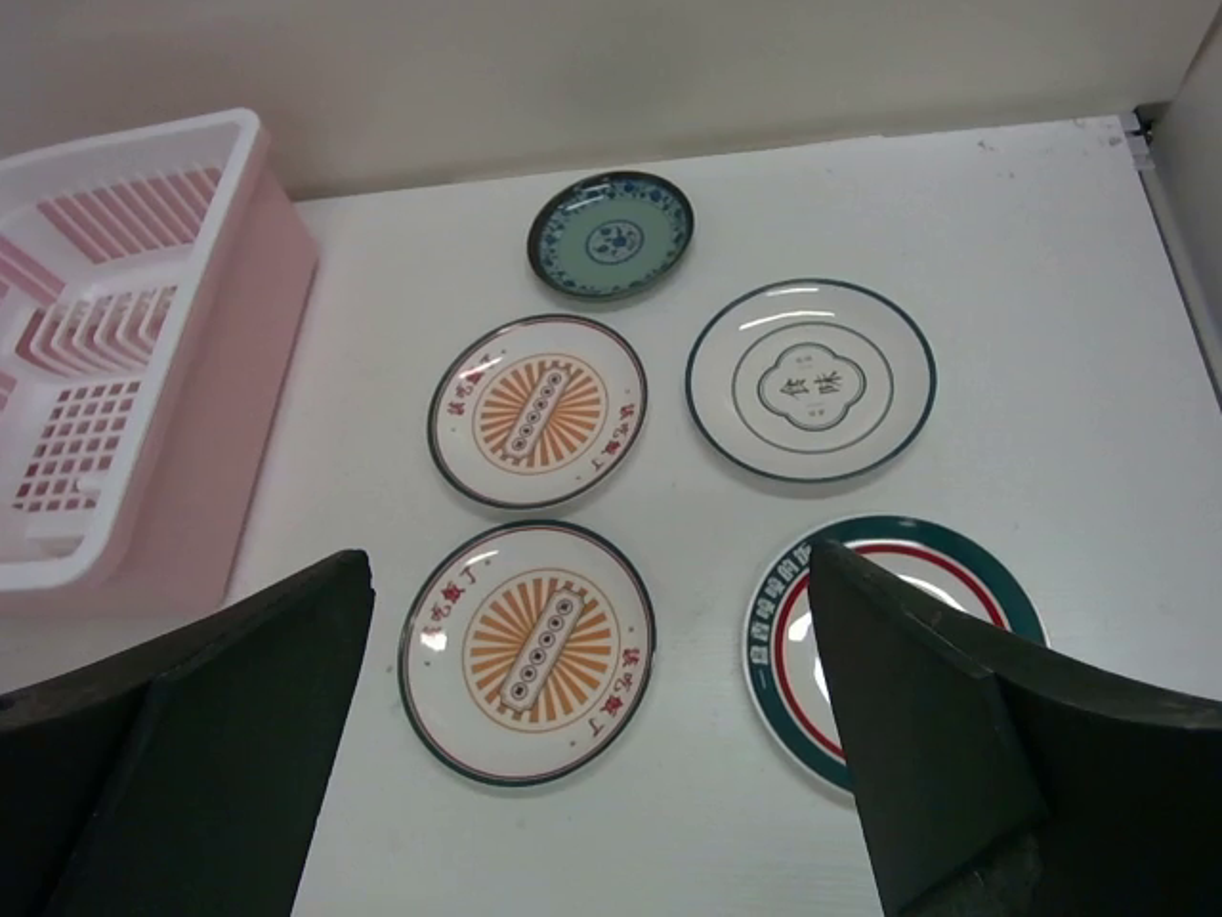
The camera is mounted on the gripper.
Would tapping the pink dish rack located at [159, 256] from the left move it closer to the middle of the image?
Yes
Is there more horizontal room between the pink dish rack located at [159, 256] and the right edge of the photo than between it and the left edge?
Yes
